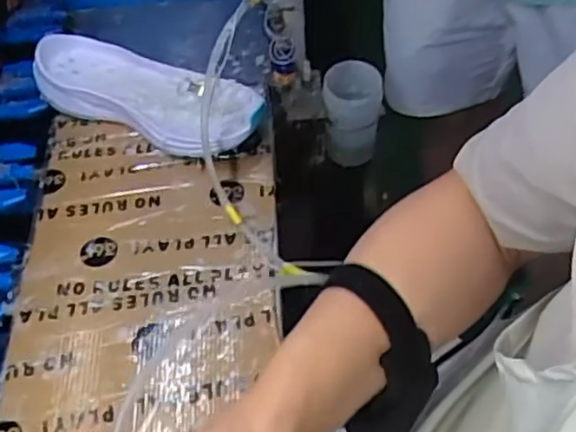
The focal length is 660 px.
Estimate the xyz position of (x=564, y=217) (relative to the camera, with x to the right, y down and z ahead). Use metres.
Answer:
(0.144, 0.001, 0.345)

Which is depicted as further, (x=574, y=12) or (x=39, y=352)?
(x=574, y=12)

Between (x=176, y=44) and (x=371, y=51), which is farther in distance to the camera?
(x=371, y=51)

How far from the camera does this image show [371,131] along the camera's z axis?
2.856 ft

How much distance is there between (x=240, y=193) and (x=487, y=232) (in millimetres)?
308

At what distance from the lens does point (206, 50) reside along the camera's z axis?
2.634 feet

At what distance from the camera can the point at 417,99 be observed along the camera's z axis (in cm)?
97.8

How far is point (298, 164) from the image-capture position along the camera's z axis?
0.87m

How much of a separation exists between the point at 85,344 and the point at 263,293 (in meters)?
0.16

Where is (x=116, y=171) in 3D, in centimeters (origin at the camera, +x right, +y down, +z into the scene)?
(-17.8, -4.6, 69.5)

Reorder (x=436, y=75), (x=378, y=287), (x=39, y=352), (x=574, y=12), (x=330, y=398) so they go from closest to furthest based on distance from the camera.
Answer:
(x=330, y=398), (x=378, y=287), (x=39, y=352), (x=574, y=12), (x=436, y=75)

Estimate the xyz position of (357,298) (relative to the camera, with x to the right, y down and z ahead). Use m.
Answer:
(0.041, 0.049, 0.389)

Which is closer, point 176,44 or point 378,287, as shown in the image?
point 378,287

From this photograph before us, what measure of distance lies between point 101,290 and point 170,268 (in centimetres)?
6.5

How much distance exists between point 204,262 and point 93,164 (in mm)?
182

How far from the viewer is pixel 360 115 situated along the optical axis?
0.85 m

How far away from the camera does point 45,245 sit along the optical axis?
25.27 inches

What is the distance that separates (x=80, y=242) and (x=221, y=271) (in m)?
0.14

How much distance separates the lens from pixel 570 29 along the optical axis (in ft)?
2.45

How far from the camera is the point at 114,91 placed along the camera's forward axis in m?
0.72

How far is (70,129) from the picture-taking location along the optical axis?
73.8 centimetres

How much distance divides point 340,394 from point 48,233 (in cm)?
39.8

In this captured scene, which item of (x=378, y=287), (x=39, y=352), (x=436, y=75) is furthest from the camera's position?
(x=436, y=75)
